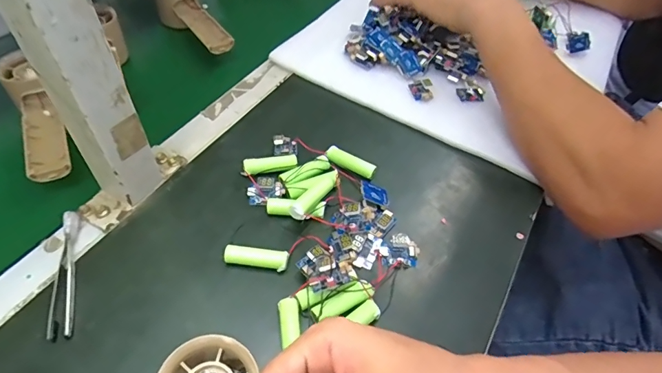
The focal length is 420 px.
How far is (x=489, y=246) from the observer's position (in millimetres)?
374

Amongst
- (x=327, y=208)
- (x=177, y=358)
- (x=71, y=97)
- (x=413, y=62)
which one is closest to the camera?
(x=177, y=358)

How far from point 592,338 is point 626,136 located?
0.288 m

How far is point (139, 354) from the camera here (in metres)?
0.296

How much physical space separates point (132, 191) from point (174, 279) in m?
0.086

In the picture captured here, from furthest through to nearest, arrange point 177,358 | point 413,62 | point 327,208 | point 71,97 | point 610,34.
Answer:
point 610,34 > point 413,62 > point 327,208 > point 71,97 > point 177,358

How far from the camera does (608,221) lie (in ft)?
1.203

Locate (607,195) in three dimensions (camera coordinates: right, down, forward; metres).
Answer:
(0.230, 0.008, 0.352)

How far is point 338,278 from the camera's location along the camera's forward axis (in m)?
0.311

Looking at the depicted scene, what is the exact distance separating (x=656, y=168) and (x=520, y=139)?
11.6 centimetres

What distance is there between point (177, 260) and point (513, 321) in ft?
1.342

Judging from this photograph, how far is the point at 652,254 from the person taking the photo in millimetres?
541

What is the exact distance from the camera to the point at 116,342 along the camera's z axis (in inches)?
11.76

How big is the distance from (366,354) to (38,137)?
14.26 inches

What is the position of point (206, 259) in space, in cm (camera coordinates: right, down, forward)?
(-10.1, 5.9, 34.6)

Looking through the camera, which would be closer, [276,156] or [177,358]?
[177,358]

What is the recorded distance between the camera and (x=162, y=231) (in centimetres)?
35.6

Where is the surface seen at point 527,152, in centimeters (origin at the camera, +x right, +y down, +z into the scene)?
(19.1, -3.3, 41.2)

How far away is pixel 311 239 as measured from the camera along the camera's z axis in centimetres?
34.7

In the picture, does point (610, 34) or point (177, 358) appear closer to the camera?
point (177, 358)

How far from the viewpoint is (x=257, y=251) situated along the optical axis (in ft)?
1.107

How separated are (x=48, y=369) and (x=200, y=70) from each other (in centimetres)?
58.0
